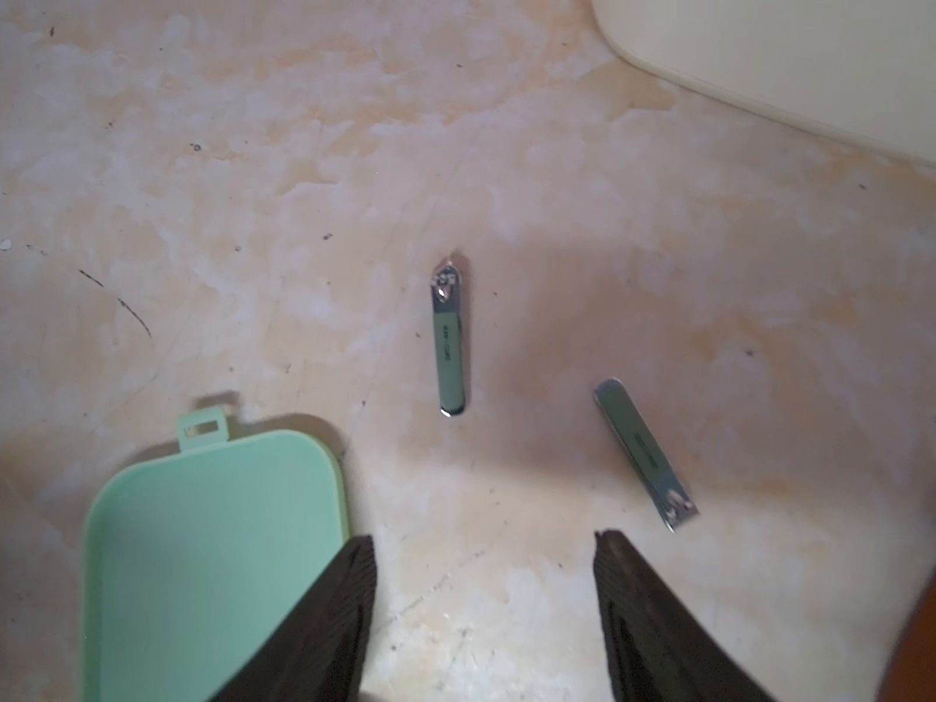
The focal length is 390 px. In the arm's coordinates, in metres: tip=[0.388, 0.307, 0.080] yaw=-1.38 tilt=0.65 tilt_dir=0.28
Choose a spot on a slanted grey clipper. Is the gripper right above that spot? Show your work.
Slanted grey clipper: at (644, 453)
Where the gripper would land: (489, 512)
Error right in the picture ~ 0.063 m
Error up in the picture ~ 0.024 m
Picture right, in the arm's axes = (cos(yaw), sin(yaw)) = (cos(-1.38), sin(-1.38)) = (0.190, -0.982)
Picture up, in the arm's axes = (-sin(yaw), cos(yaw)) = (0.982, 0.190)
Move = error right * picture right + error up * picture up = 0.063 * (0.190, -0.982) + 0.024 * (0.982, 0.190) = (0.036, -0.057) m
Target = tip + move = (0.388, 0.307) + (0.036, -0.057) = (0.424, 0.250) m
Length of the move = sqrt(0.036**2 + (-0.057)**2) = 0.067 m
Lined up (within 0.02 m)? 0.067 >= 0.02, so no
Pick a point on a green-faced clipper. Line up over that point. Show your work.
Green-faced clipper: at (450, 341)
Where the gripper would land: (489, 512)
Error right in the picture ~ -0.017 m
Error up in the picture ~ 0.065 m
Picture right, in the arm's axes = (cos(yaw), sin(yaw)) = (cos(-1.38), sin(-1.38)) = (0.190, -0.982)
Picture up, in the arm's axes = (-sin(yaw), cos(yaw)) = (0.982, 0.190)
Move = error right * picture right + error up * picture up = -0.017 * (0.190, -0.982) + 0.065 * (0.982, 0.190) = (0.061, 0.029) m
Target = tip + move = (0.388, 0.307) + (0.061, 0.029) = (0.449, 0.336) m
Length of the move = sqrt(0.061**2 + 0.029**2) = 0.068 m
Lined up already (within 0.02 m)? 0.068 >= 0.02, so no
